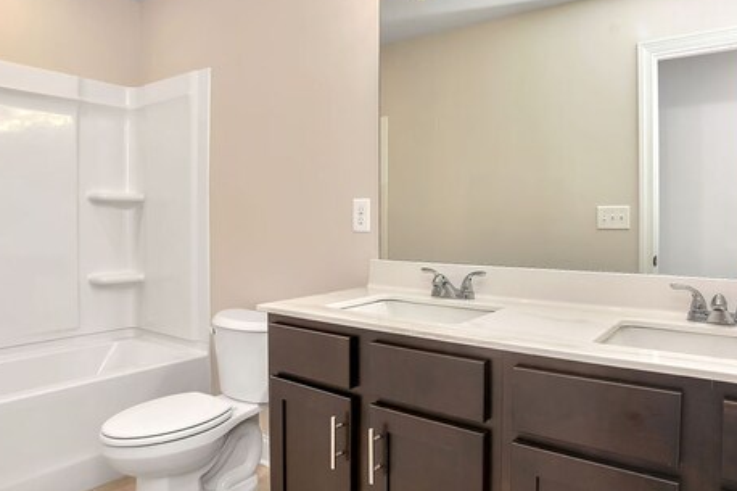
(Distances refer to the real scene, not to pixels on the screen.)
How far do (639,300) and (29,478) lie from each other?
7.93 ft

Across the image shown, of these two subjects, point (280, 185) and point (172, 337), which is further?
point (172, 337)

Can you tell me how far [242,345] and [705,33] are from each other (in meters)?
2.03

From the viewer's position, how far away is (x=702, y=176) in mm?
1386

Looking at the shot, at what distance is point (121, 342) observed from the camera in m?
3.14

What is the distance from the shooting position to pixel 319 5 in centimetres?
221

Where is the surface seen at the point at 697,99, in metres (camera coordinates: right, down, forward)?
(0.95, -0.42, 1.39)

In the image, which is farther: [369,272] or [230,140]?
[230,140]

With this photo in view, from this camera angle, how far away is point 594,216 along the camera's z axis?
155 centimetres

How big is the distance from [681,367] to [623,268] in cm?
60

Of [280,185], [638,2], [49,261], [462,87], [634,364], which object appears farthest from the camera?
[49,261]

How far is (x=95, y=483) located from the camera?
2.46 metres

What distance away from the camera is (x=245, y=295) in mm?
2608

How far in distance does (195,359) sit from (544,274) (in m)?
1.89

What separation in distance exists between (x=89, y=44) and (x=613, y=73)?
112 inches

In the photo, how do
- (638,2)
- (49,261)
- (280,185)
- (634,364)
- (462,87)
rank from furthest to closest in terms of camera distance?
(49,261)
(280,185)
(462,87)
(638,2)
(634,364)

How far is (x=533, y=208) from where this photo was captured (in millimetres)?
1673

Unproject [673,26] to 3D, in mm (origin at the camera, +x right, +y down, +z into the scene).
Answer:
(888, -637, 1407)

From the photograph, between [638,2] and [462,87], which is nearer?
[638,2]

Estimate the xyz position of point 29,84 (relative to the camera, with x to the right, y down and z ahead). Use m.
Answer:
(-1.69, -0.81, 2.74)

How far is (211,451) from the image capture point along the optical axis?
6.82 feet

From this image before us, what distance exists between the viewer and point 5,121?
2696 millimetres

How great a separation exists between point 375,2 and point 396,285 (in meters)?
1.11
